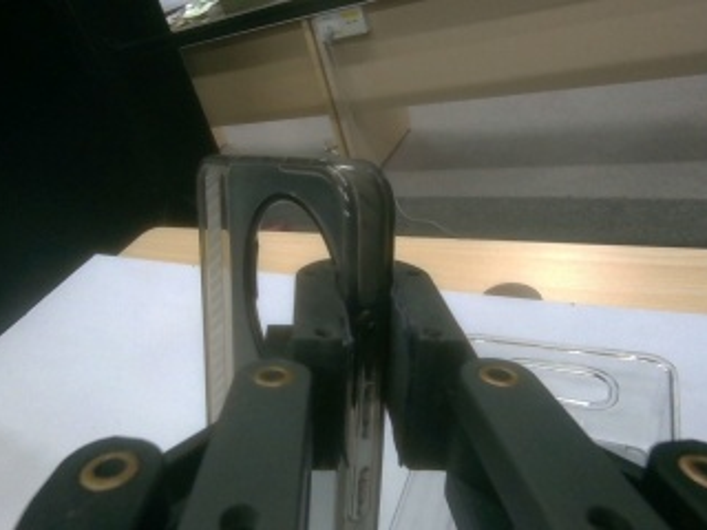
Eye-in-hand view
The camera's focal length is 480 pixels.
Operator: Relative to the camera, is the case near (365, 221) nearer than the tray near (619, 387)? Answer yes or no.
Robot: yes
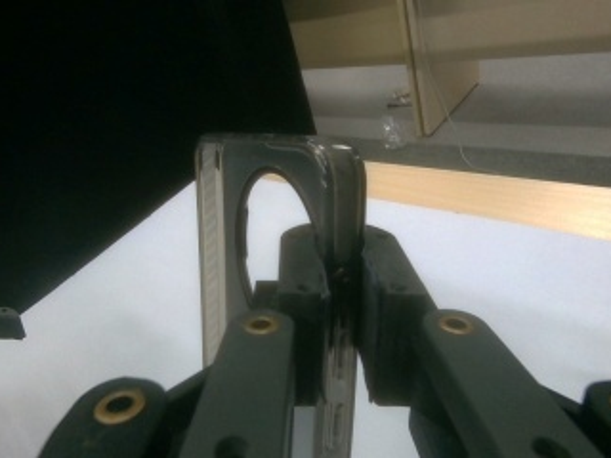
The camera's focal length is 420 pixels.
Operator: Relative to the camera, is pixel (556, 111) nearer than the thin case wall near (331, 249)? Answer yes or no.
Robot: no
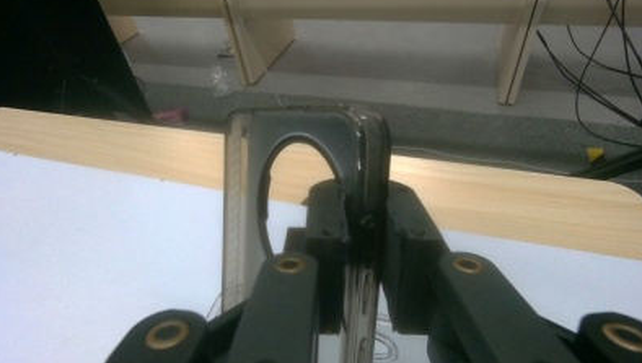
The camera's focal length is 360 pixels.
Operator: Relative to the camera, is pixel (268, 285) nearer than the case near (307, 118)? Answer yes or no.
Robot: yes
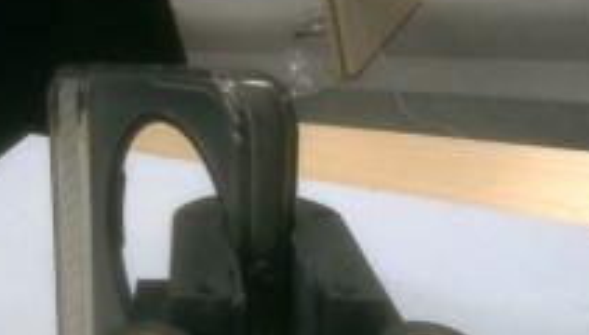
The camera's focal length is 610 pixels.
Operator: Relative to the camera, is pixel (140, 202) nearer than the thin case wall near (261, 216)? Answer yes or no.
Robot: no
